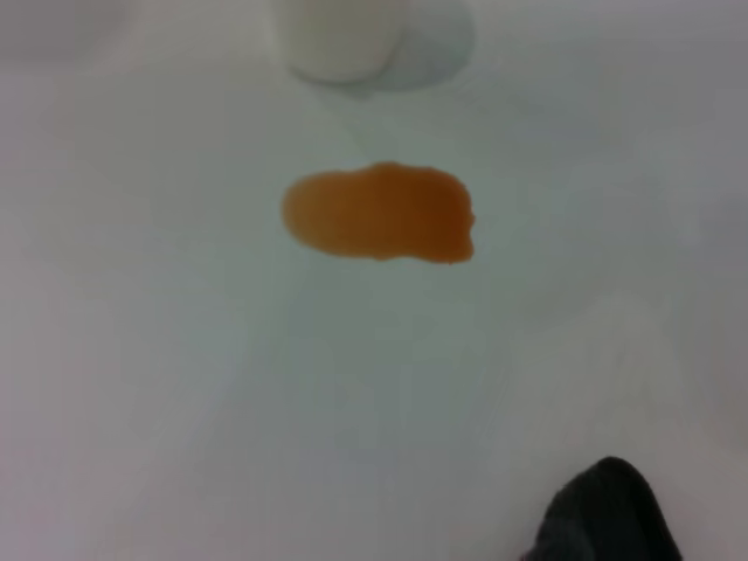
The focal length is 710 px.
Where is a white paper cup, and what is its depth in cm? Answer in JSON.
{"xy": [331, 40], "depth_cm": 25.7}
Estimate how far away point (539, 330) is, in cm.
24.0
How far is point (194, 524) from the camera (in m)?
0.196
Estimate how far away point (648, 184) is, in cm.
27.8
